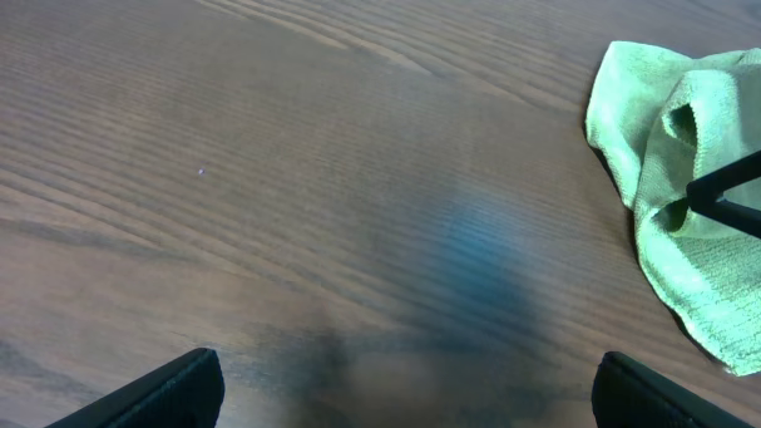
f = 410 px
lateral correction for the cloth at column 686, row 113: Right
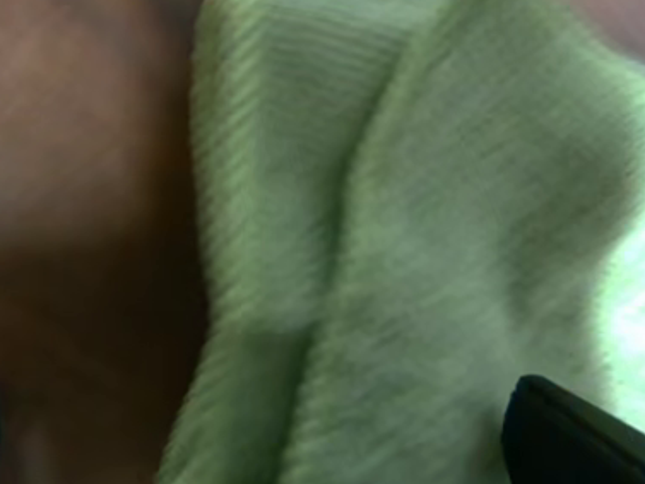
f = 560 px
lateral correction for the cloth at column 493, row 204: Right
